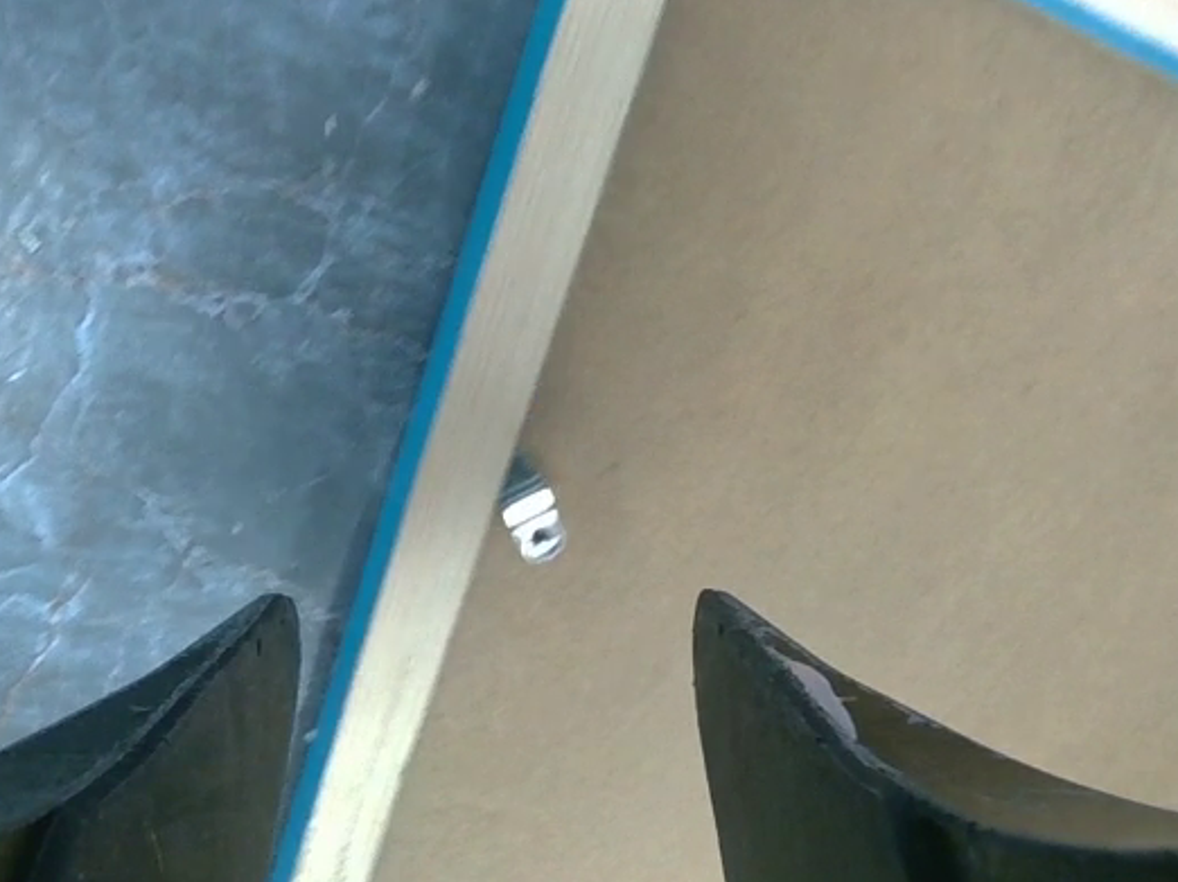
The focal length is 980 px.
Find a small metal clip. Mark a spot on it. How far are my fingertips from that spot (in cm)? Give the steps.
Where the fingertips would meet: pixel (492, 619), depth: about 14.9 cm
Small metal clip: pixel (533, 517), depth: about 18.2 cm
Forward = object depth - fingertip depth = 18.2 - 14.9 = 3.3 cm
Right of the fingertips: about 0.7 cm
Down from the fingertips: about -1.5 cm
Straight-line distance = sqrt(forward^2 + right^2 + down^2) = sqrt(3.3^2 + 0.7^2 + (-1.5)^2) = 3.7 cm
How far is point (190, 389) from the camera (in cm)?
16.6
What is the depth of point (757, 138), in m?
0.17
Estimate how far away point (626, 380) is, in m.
0.18
